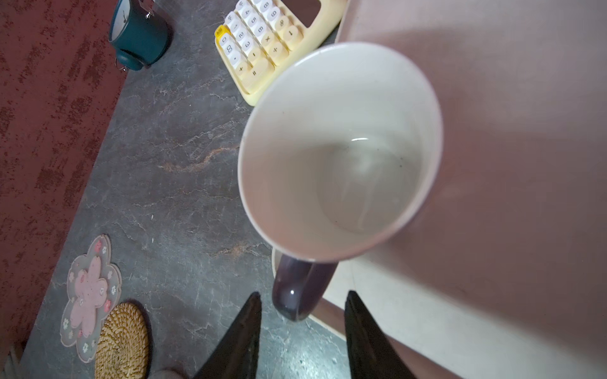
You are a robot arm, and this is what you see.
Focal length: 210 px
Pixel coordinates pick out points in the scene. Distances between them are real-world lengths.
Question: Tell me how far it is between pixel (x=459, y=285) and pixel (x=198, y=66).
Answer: around 14 in

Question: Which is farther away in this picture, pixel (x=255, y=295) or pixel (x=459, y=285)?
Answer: pixel (x=459, y=285)

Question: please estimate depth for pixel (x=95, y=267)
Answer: around 13 in

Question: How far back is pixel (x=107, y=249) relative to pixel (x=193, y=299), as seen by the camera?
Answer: around 4 in

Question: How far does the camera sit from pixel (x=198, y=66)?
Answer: around 12 in

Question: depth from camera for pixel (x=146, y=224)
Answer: around 11 in

